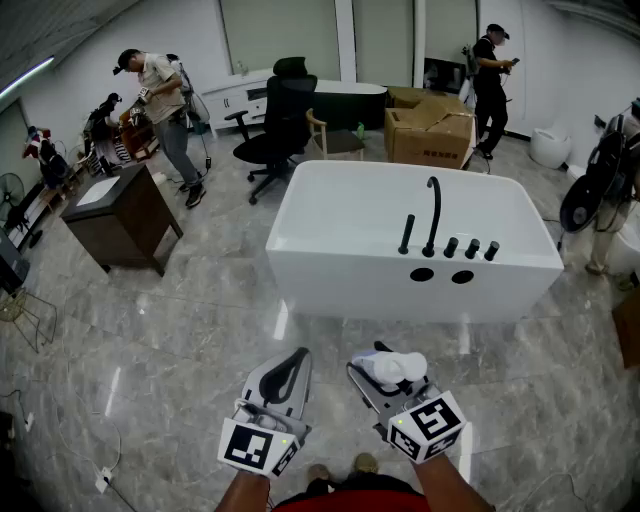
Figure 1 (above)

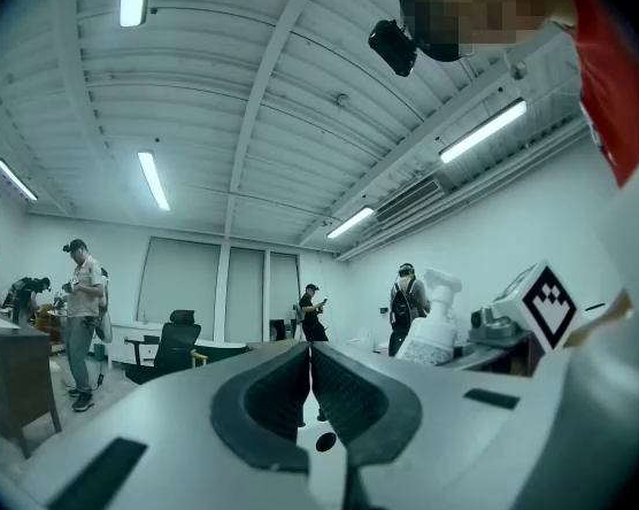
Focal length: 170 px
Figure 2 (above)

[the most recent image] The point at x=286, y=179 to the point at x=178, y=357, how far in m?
2.56
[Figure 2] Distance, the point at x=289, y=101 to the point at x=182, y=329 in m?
2.71
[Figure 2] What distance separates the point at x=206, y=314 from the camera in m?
2.90
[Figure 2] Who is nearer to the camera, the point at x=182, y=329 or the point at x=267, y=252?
point at x=182, y=329
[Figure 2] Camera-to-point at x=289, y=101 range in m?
1.32
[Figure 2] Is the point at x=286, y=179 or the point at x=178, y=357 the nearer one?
point at x=178, y=357
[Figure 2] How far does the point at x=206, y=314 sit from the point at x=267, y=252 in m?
1.87
